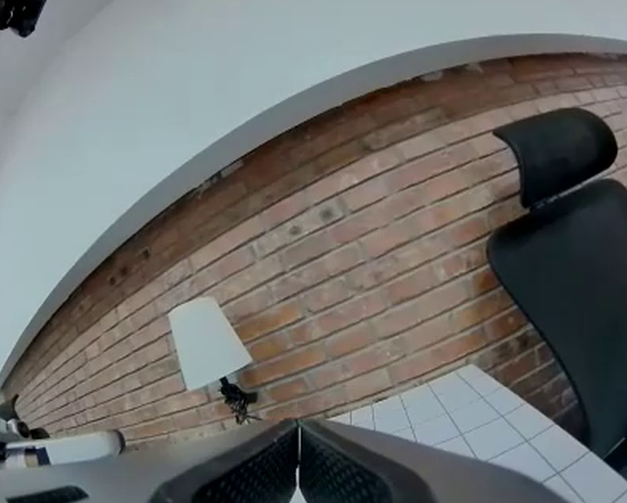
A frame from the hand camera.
1. Of pixel (269, 225) and pixel (424, 303), which lies nearer to the camera? Use a full sentence.
Of the two, pixel (269, 225) and pixel (424, 303), the one nearest the camera is pixel (424, 303).
2. What's the distance from my viewpoint to pixel (363, 355)? Answer in centimeters. Tell me briefly.
The camera sees pixel (363, 355) at a depth of 51.9 centimeters.
3. Estimate depth: pixel (424, 225). Answer in centimeters. Tell me briefly.
The picture puts pixel (424, 225) at a depth of 54.6 centimeters.
4. What's the camera depth reading for pixel (320, 210)? Answer in centimeters. Tell me briefly.
Looking through the camera, pixel (320, 210) is about 59.0 centimeters away.
